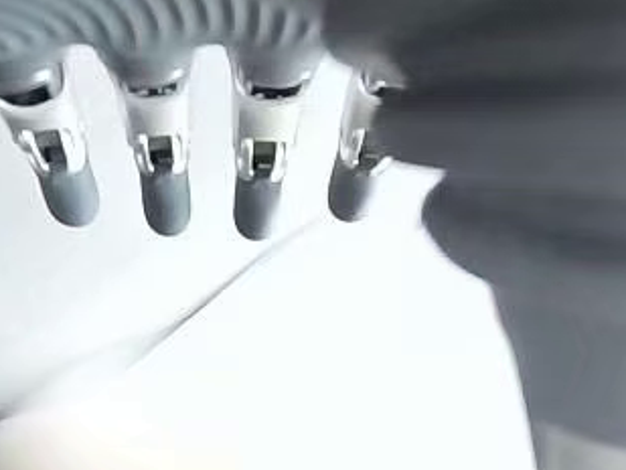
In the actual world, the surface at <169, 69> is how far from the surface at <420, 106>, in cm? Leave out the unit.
7.1

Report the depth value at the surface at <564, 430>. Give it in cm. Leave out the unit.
7.1

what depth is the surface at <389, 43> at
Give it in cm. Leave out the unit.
7.0

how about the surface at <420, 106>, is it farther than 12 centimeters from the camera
No.

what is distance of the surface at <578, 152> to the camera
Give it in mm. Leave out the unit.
61

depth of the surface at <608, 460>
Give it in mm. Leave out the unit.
68

